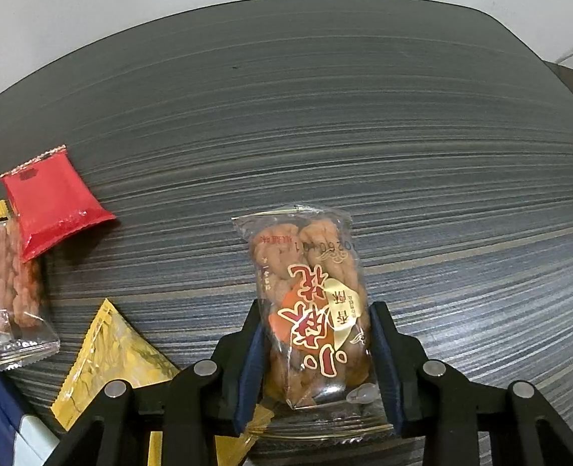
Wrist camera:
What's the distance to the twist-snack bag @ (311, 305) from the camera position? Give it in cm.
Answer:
That's 10.4 cm.
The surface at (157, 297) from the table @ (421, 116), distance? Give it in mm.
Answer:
Best guess: 199 mm.
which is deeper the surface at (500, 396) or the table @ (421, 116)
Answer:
The table @ (421, 116) is deeper.
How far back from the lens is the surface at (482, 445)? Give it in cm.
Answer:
9.4 cm from the camera.
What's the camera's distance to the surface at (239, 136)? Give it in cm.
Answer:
Maybe 18.7 cm.
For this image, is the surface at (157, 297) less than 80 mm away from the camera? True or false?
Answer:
false
